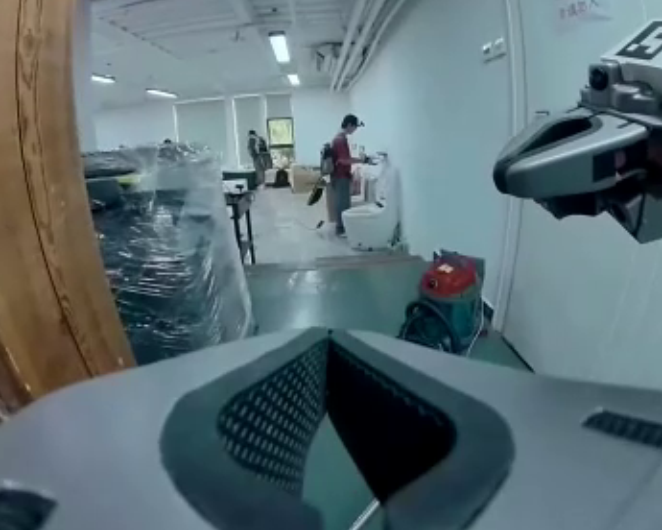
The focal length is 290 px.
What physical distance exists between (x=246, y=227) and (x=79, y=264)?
2856 millimetres

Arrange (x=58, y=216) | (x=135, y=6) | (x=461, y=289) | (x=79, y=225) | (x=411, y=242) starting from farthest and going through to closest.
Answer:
(x=411, y=242) → (x=135, y=6) → (x=461, y=289) → (x=79, y=225) → (x=58, y=216)

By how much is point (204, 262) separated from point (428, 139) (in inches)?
79.33

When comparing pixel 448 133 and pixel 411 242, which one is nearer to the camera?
pixel 448 133

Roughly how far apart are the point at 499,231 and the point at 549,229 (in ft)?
1.26

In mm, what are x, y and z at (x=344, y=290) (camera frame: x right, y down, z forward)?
(96, 189, 2125)

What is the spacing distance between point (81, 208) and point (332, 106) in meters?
4.62

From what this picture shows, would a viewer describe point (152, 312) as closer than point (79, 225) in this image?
No

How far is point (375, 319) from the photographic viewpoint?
1.79 metres

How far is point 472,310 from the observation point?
54.42 inches

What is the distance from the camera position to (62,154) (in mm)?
209

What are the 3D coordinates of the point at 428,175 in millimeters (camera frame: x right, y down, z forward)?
(835, -727, 2284)

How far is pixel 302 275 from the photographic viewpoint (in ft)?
7.71

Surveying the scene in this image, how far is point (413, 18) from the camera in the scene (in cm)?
184.5

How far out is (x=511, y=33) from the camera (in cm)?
88.5

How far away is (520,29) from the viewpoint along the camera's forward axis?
0.83 meters

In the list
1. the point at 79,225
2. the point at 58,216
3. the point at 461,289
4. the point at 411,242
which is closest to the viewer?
the point at 58,216

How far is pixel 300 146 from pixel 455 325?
3.84 m

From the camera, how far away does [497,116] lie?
120.0cm

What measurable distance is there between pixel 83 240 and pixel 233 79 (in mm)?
4575

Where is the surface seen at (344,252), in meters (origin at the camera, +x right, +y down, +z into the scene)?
(0.147, -0.132, 3.180)

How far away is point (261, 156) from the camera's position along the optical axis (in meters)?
4.36
